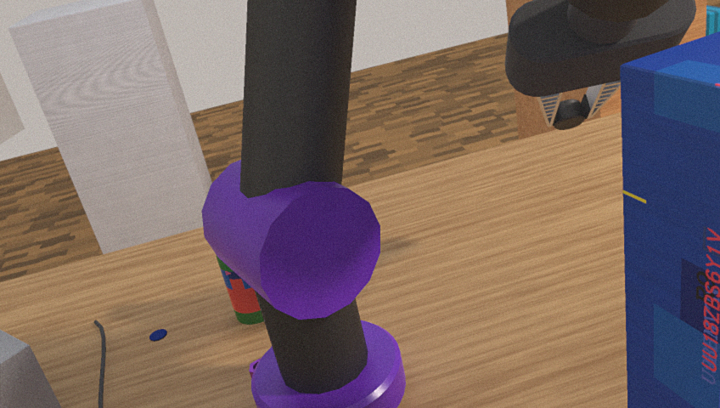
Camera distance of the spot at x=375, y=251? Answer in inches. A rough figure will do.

It's about 19 inches away.

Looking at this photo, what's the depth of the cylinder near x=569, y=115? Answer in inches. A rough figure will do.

Roughly 25 inches from the viewpoint.

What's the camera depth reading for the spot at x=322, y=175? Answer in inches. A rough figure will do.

Roughly 19 inches.

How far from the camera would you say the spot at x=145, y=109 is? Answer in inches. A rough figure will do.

84 inches or so.

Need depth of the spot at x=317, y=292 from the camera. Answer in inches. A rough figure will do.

Depth: 19 inches.

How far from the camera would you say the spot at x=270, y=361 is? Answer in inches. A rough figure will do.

Roughly 23 inches from the viewpoint.

